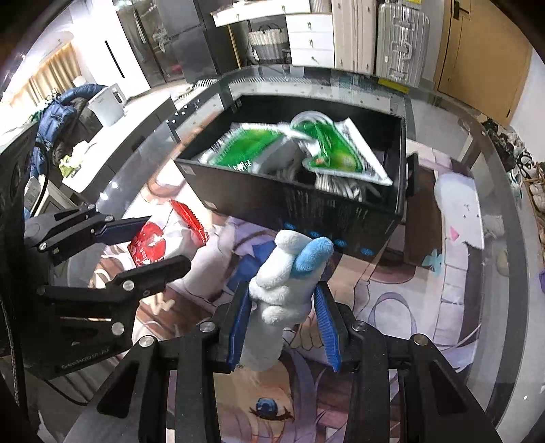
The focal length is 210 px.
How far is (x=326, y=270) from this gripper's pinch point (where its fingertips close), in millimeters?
53

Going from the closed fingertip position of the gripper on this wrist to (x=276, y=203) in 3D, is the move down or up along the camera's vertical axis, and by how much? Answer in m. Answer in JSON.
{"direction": "up", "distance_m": 0.059}

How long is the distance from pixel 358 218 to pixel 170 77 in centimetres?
279.6

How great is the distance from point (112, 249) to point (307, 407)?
0.281 metres

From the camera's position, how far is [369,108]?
0.517ft

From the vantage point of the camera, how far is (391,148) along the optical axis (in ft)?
0.557

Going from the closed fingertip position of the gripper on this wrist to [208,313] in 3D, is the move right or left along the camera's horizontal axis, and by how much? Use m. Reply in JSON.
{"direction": "left", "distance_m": 0.064}

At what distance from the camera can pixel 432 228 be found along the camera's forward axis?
0.171m

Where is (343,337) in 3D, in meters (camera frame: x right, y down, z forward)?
(0.024, 0.040, 0.073)

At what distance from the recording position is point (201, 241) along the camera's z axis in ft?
0.432

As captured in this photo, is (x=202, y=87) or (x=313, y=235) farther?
(x=202, y=87)

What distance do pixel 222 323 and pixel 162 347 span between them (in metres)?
0.029

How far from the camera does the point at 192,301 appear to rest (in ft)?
0.551

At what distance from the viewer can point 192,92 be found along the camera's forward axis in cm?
146.4

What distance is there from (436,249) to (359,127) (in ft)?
0.465

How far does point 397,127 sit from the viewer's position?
0.153m

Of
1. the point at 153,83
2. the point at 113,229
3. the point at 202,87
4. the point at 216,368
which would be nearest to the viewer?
the point at 216,368

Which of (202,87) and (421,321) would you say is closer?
(421,321)

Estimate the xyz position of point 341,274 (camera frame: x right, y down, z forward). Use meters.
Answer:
(0.048, 0.032, 0.165)

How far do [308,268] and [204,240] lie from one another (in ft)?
0.237

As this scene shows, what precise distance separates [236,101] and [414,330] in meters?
0.278

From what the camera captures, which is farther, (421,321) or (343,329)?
(421,321)

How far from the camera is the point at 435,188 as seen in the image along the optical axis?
0.630 feet

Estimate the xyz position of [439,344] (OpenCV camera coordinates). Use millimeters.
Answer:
(134, 92, 122)

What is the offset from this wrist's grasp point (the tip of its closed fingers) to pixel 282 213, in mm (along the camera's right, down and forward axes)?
(-1, -53, 25)

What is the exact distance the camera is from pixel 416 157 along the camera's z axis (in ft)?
0.455

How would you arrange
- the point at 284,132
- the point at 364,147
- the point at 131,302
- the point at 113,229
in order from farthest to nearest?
the point at 284,132, the point at 364,147, the point at 113,229, the point at 131,302
